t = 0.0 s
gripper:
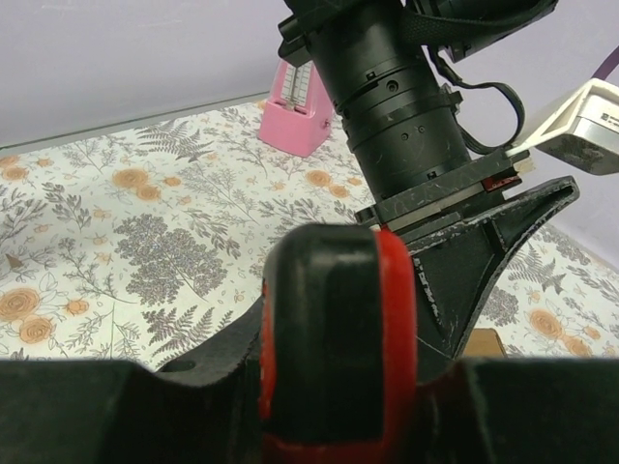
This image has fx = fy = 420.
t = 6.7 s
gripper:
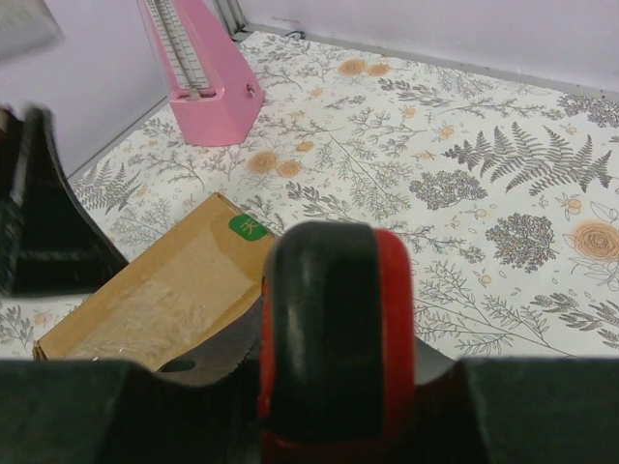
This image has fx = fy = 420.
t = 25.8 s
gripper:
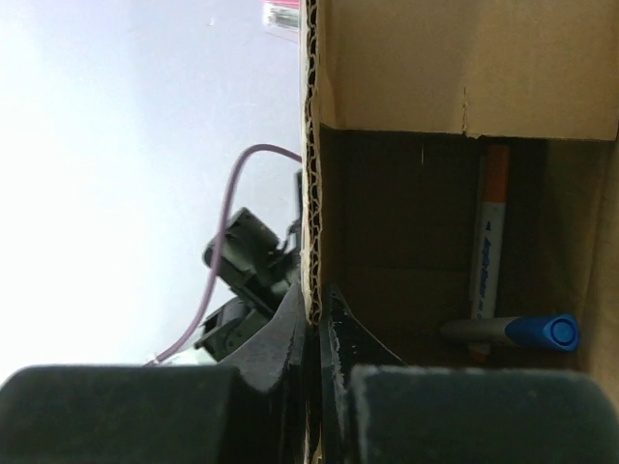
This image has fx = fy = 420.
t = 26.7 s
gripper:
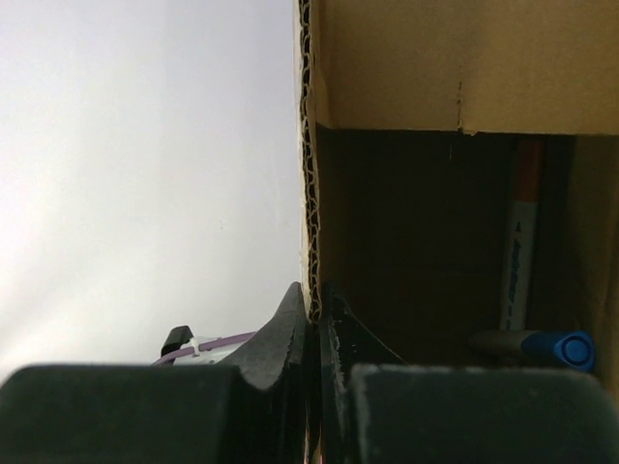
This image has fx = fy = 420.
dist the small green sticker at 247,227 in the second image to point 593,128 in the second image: 40.0 cm
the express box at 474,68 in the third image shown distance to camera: 14.5 cm
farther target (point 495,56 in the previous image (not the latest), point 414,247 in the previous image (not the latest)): point 414,247 in the previous image (not the latest)
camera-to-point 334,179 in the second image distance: 46.9 cm
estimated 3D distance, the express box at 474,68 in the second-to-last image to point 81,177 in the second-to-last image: 68.2 cm
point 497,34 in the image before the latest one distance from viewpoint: 14.4 cm
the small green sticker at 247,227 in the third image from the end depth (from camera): 20.2 cm
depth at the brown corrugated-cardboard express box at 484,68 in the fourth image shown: 13.6 cm
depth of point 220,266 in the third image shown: 43.2 cm
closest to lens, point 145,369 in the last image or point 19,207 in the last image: point 145,369 in the last image
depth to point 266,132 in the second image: 55.0 cm
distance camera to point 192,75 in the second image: 50.5 cm
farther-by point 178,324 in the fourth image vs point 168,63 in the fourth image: 13.5 cm
